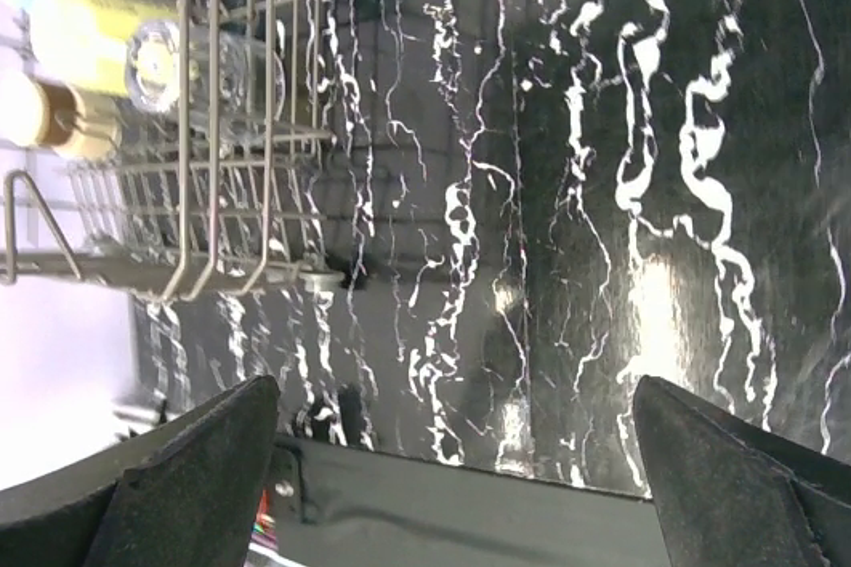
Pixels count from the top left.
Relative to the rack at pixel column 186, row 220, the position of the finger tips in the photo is lower.
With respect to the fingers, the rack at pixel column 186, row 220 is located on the left.
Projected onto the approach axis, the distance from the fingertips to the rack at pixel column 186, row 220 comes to 8 inches.
